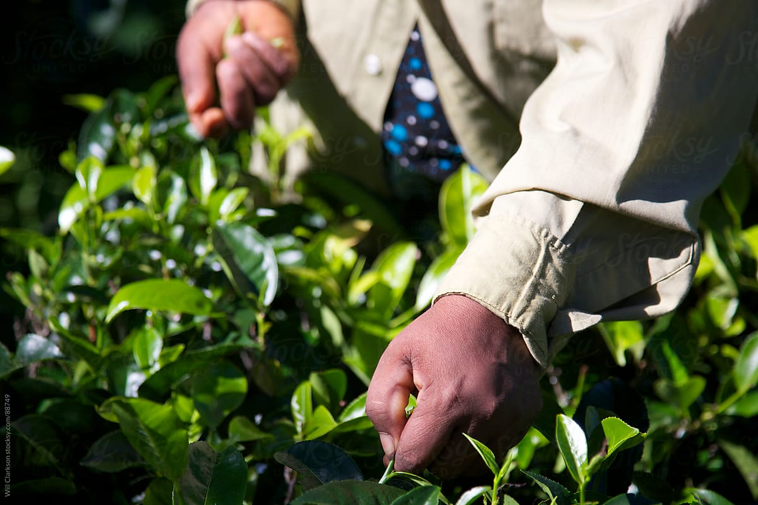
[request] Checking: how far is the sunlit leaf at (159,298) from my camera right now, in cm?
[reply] Depth: 88.8 cm.
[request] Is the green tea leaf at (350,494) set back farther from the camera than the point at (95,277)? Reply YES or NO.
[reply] NO
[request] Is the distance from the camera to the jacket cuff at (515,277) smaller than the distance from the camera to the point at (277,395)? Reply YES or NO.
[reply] YES
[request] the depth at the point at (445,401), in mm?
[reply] The point at (445,401) sits about 707 mm away.
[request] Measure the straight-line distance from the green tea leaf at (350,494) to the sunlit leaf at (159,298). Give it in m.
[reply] My estimate is 0.284 m.
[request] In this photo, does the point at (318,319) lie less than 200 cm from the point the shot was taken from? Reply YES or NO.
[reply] YES
